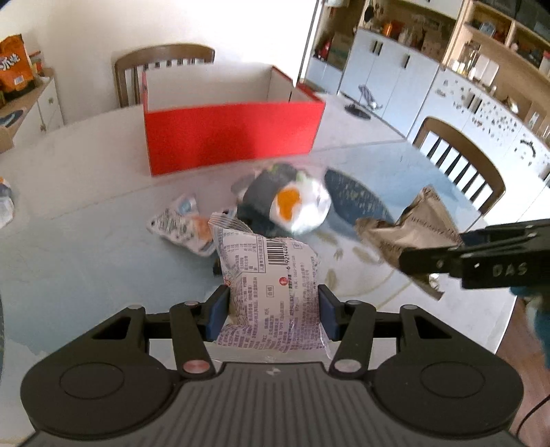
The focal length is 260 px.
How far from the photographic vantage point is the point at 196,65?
0.419 meters

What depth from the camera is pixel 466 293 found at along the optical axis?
0.303 m

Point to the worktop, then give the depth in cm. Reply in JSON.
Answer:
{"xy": [86, 206], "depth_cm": 29.3}

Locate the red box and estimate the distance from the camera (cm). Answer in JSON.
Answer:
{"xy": [230, 134], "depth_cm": 35.7}

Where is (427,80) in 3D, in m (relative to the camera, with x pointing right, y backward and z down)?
(1.281, -1.580, -1.213)

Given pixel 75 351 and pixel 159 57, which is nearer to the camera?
pixel 75 351

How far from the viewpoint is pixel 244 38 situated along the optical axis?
2.813 feet

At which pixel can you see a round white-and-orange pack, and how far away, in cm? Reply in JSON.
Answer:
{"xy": [299, 203], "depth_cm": 27.1}

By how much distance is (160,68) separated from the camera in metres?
0.385

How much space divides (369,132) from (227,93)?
34.7 centimetres

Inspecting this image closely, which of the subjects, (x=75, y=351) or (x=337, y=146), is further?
(x=337, y=146)

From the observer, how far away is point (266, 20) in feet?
2.625

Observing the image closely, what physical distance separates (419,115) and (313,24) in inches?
57.11

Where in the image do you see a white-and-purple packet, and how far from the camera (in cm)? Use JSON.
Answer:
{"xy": [266, 275], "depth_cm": 13.1}

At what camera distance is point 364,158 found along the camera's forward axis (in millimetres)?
478

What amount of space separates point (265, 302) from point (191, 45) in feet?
3.661

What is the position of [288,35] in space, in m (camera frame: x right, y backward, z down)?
(0.068, -0.863, -0.810)

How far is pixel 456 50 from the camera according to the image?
1.418m

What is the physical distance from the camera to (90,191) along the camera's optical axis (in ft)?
1.022

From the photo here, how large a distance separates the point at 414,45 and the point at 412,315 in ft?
8.925

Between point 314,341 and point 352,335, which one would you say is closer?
point 352,335
